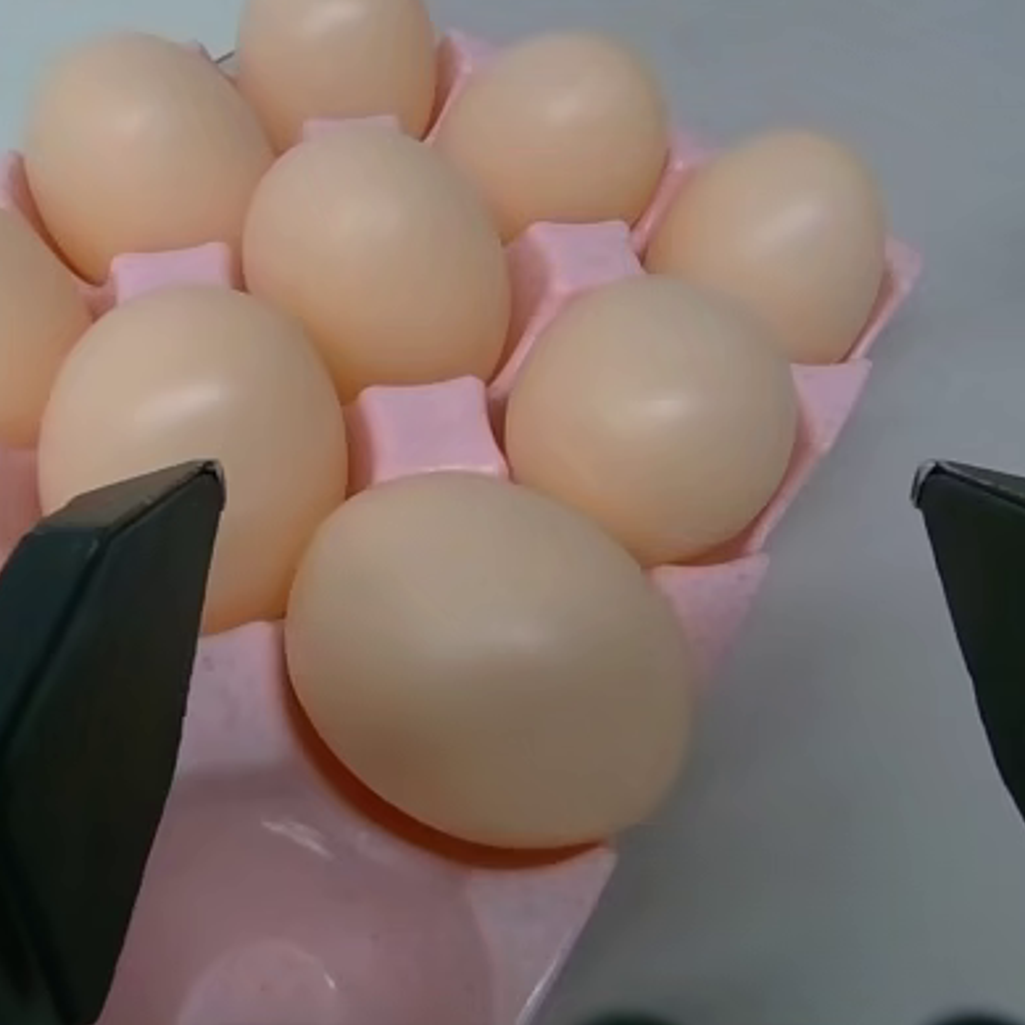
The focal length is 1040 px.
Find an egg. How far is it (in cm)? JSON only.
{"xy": [486, 660], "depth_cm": 10.3}
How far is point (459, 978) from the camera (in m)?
0.104
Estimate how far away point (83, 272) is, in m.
0.162
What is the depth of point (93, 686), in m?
0.070
